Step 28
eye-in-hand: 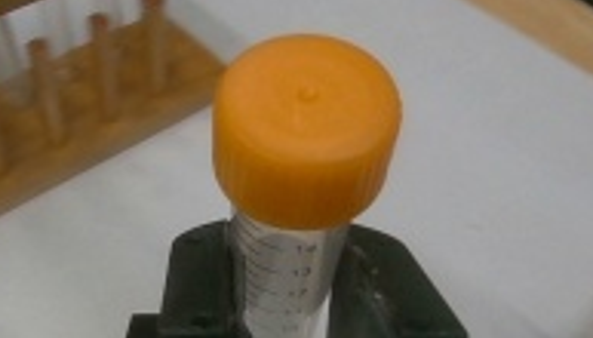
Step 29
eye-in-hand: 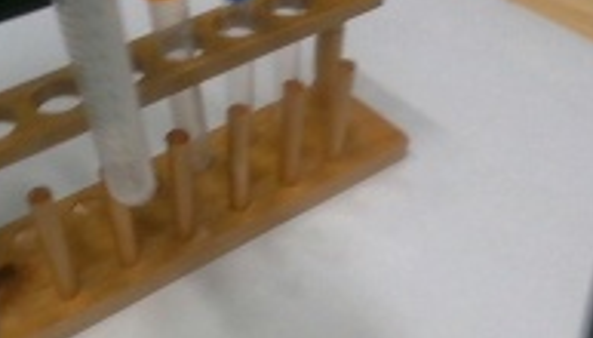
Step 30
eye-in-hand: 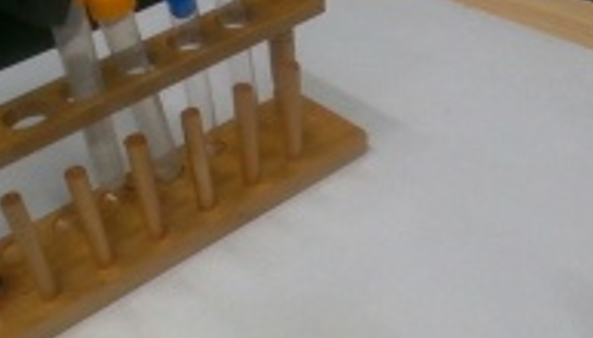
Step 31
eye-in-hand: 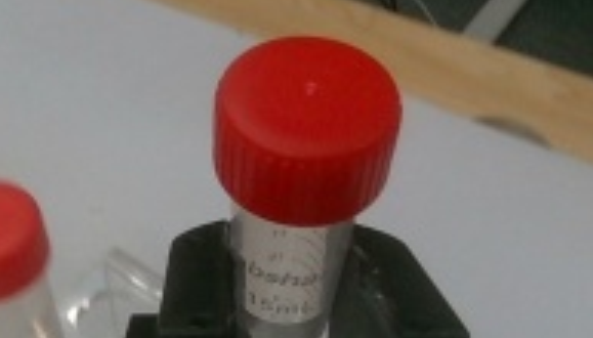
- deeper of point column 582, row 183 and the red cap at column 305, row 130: point column 582, row 183
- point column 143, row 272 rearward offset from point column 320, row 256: 9 centimeters
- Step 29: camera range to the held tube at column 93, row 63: 18 centimeters
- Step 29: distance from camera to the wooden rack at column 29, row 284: 28 centimeters
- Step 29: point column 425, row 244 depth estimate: 33 centimeters
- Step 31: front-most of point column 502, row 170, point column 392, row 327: point column 392, row 327
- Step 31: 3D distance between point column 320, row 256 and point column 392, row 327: 1 centimeter
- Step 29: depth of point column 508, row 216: 35 centimeters
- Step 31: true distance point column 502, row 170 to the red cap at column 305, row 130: 28 centimeters
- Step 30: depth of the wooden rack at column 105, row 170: 34 centimeters
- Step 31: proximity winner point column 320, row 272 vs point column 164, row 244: point column 320, row 272
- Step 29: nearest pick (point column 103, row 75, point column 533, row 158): point column 103, row 75
